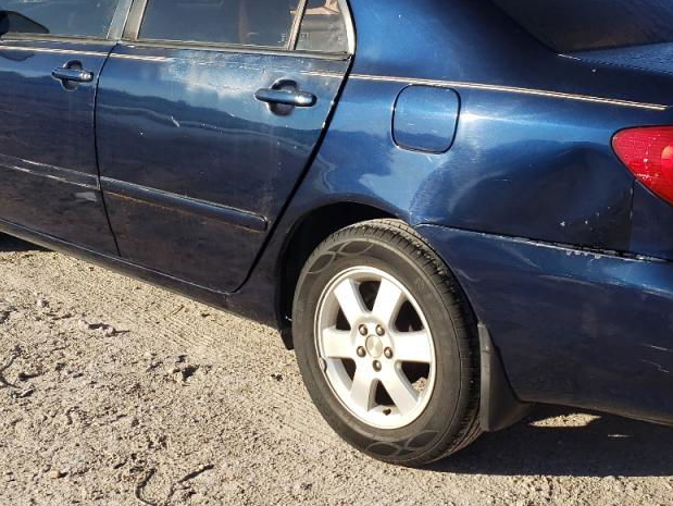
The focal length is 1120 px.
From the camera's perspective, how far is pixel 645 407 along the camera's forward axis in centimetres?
281

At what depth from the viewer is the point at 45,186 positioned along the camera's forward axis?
14.0 feet

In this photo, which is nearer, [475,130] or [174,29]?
[475,130]

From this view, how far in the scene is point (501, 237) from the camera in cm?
285

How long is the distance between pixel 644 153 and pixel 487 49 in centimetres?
54

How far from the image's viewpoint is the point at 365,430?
328 cm

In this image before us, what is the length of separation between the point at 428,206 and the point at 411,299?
28 centimetres

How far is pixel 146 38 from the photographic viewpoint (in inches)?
152

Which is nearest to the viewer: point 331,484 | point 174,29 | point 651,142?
point 651,142

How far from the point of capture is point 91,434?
345 centimetres

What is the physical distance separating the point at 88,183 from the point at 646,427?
209cm

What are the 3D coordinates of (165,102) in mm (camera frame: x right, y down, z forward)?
(-562, -495, 3687)

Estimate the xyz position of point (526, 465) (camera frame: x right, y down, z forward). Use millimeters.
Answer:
(556, 617, 3299)

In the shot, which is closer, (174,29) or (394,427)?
(394,427)

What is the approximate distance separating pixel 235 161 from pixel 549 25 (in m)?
1.05

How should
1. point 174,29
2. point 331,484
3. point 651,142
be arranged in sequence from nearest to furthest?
1. point 651,142
2. point 331,484
3. point 174,29

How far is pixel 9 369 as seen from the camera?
3.92 metres

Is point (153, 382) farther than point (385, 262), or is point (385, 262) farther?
point (153, 382)

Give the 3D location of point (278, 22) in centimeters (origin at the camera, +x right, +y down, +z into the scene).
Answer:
(-18, -73, 350)

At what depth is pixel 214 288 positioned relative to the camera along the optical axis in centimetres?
371

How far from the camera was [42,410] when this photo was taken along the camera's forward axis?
3609 mm

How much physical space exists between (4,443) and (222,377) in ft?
2.55

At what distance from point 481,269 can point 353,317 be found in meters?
0.49
